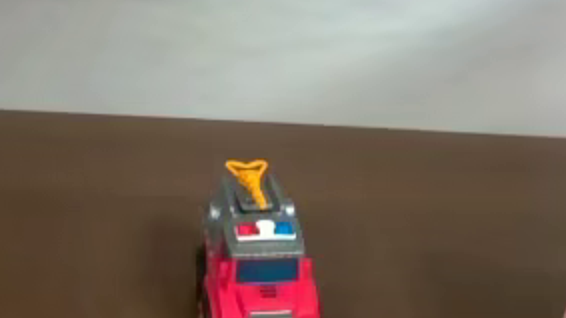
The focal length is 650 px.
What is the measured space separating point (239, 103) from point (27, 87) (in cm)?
20.6

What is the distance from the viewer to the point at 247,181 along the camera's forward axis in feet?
1.220

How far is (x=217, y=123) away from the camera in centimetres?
62.1

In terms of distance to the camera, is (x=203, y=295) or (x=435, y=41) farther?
(x=435, y=41)

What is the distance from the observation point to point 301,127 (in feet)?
2.067

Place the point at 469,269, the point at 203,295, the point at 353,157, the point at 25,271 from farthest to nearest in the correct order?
the point at 353,157 → the point at 469,269 → the point at 25,271 → the point at 203,295

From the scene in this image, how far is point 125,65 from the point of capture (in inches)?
23.71

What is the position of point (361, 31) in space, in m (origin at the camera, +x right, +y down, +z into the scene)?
(0.067, -0.113, 0.599)

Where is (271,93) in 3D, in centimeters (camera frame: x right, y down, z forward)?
(-1.3, -6.2, 62.2)

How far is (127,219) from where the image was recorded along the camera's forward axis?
45.5 centimetres

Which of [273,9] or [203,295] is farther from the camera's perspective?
[273,9]

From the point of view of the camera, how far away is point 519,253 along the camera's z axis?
46.0 centimetres

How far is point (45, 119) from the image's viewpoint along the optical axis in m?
0.600

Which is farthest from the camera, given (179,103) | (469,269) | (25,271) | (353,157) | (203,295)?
(179,103)

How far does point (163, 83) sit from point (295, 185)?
0.177m

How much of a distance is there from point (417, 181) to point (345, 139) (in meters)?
0.091

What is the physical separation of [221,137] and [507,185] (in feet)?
0.799

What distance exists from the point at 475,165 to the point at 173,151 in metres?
0.260

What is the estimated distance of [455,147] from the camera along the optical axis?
0.612 metres

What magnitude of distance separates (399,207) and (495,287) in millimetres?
103

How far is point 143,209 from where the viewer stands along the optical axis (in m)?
0.469

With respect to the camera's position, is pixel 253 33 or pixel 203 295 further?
pixel 253 33

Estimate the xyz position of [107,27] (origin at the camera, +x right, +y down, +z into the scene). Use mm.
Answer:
(-162, -121, 587)
